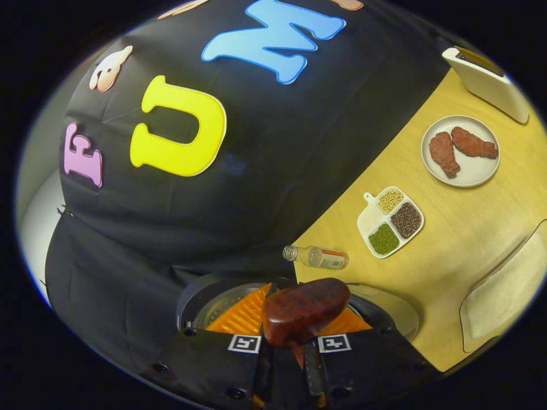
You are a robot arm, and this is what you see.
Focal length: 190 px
- depth of the spot at pixel (x=385, y=113): 40.7 cm
- depth of the spot at pixel (x=277, y=74): 35.2 cm
- depth of the spot at pixel (x=296, y=143): 48.6 cm
- depth of the spot at pixel (x=217, y=135): 44.6 cm
- depth of the spot at pixel (x=267, y=144): 48.5 cm
- depth of the spot at pixel (x=357, y=201): 51.2 cm
